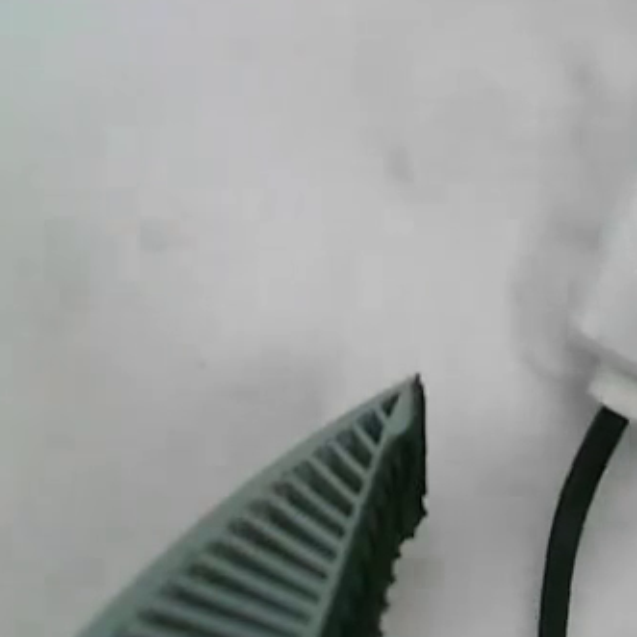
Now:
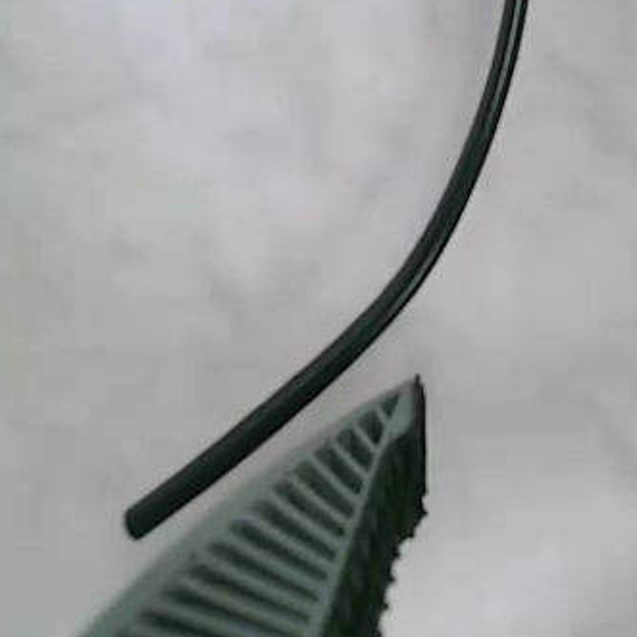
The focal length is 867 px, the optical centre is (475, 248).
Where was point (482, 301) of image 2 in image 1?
[437, 614]
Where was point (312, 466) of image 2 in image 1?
on the gripper
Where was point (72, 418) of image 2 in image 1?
out of view
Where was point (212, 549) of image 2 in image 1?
on the gripper
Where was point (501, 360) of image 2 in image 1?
out of view
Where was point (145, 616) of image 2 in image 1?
on the gripper
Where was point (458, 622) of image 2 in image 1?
out of view
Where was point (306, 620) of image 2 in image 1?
on the gripper
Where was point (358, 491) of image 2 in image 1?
on the gripper
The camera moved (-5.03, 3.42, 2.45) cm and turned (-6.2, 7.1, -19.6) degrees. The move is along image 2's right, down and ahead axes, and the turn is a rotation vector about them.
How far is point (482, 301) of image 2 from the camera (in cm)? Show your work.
Same point in image 1: (437, 614)
Lens distortion: small
With the camera's turn undone = (437, 614) rotated by (6.2, -7.1, 19.6) degrees = (230, 465)
Disparity in x = 230 − 482 = -252 px
Pixels from centre = 230 − 475 = -245 px
Depth = (focal length × move right − pixels from centre × move ahead) ÷ disparity = (867 × (-5.03) − (-245) × 2.45) ÷ (-252) = (-4361.01 − (-600.25)) ÷ (-252) = -3760.76 ÷ (-252) = 14.9 cm
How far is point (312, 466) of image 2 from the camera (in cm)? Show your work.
Same point in image 1: it moves with the camera, so can't triangulate
Estimated depth ≈ 10.0 cm
